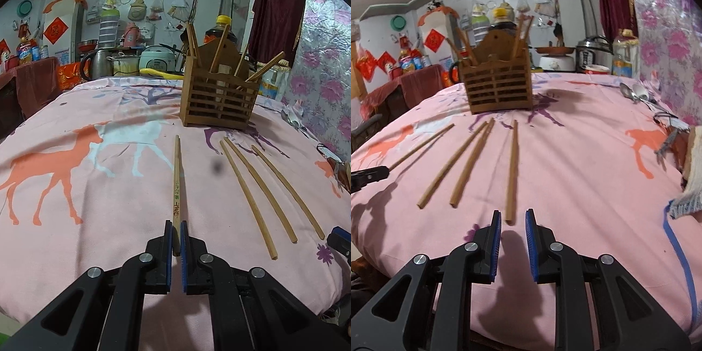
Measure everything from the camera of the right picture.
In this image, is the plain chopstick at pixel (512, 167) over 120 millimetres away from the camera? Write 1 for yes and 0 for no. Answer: 1
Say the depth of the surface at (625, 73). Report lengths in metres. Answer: around 0.571 metres
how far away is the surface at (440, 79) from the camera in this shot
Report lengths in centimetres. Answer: around 175.2 centimetres
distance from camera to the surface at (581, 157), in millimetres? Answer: around 193 millimetres
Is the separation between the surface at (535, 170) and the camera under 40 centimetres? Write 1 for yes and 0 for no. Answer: 1
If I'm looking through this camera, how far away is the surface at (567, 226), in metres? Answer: around 0.128 metres
